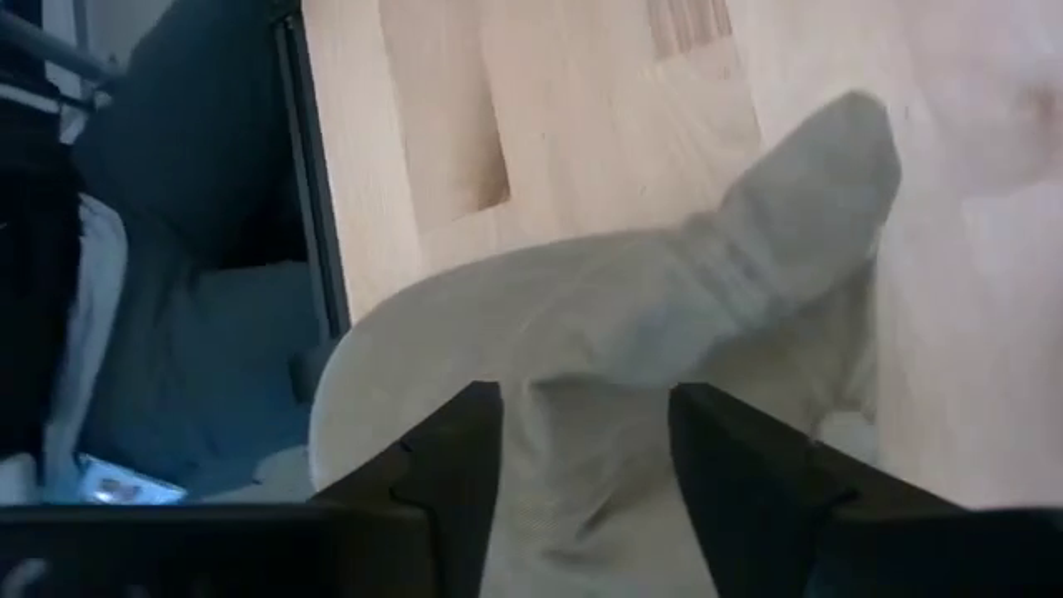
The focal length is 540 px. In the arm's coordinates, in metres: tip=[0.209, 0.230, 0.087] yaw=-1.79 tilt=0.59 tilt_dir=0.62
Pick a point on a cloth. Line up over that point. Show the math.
Cloth: pixel (718, 299)
Spot straight below the gripper: (642, 377)
Gap right in the picture ≈ 0.019 m
Gap up in the picture ≈ 0.021 m
Picture right, in the arm's axes = (cos(yaw), sin(yaw)) = (cos(-1.79), sin(-1.79)) = (-0.217, -0.976)
Picture up, in the arm's axes = (-sin(yaw), cos(yaw)) = (0.976, -0.217)
Move = gap right × picture right + gap up × picture up = 0.019 × (-0.217, -0.976) + 0.021 × (0.976, -0.217) = (0.016, -0.023) m
Target = tip + move = (0.209, 0.230) + (0.016, -0.023) = (0.225, 0.207) m
Length of the move = √(0.016² + (-0.023)²) = 0.028 m
Lined up to begin with (within 0.02 m)? 0.028 ≥ 0.02, so no
